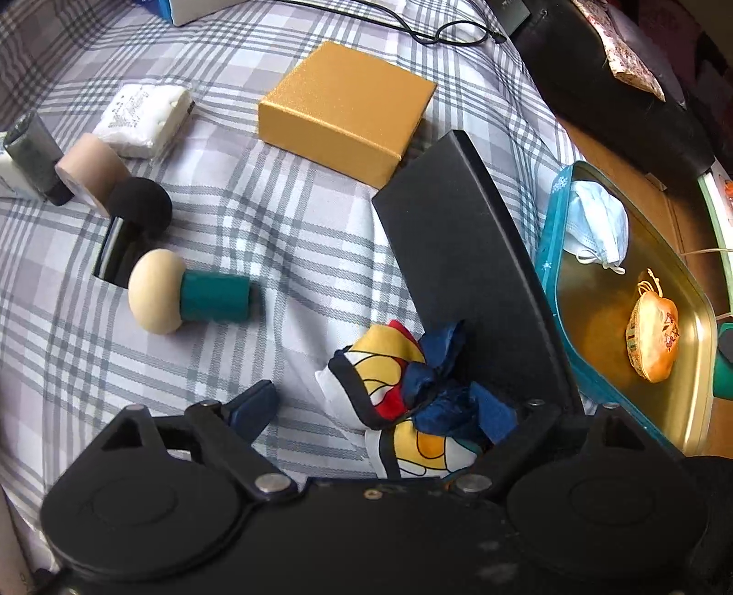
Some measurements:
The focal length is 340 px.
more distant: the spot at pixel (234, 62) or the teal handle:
spot at pixel (234, 62)
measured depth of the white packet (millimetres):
146
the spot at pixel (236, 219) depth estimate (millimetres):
164
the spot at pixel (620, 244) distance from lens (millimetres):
232
